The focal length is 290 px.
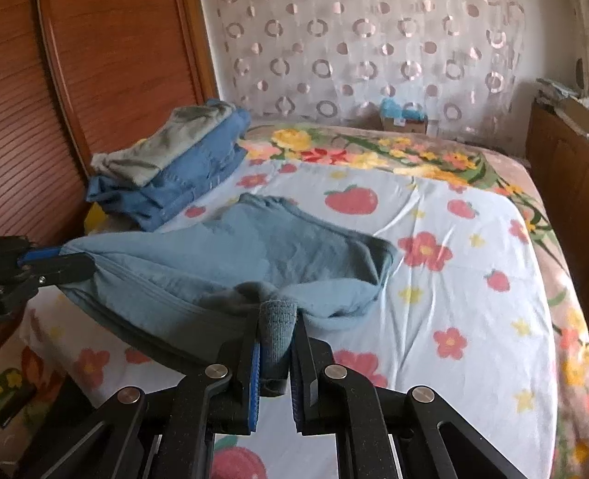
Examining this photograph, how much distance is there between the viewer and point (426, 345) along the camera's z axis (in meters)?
0.223

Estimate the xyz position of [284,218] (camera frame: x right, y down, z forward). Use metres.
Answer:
(-0.012, -0.026, 0.354)

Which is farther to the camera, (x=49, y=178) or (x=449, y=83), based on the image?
(x=449, y=83)

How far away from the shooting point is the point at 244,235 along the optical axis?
1.040ft

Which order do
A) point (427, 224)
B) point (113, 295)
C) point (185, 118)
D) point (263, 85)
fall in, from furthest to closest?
point (263, 85) > point (185, 118) > point (427, 224) > point (113, 295)

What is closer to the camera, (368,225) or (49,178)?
(368,225)

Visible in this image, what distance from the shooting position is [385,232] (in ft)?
1.133

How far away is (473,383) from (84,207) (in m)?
1.089

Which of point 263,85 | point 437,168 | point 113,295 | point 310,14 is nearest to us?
point 113,295

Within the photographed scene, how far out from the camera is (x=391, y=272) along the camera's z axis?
29.3cm

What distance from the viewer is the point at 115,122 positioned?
810 millimetres

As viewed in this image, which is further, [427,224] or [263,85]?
[263,85]

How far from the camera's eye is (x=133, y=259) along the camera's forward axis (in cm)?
16.8

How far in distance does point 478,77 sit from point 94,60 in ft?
6.950

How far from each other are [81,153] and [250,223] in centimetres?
77.3

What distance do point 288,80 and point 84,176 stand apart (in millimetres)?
1666

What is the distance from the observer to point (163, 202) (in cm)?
37.1

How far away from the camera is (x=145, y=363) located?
226mm

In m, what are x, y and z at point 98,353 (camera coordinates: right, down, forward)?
(-0.204, 0.121, 0.230)

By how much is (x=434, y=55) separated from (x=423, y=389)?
2.099m

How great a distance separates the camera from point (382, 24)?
4.731 feet

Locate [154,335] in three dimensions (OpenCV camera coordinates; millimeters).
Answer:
(-74, 52, 133)

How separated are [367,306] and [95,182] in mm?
414
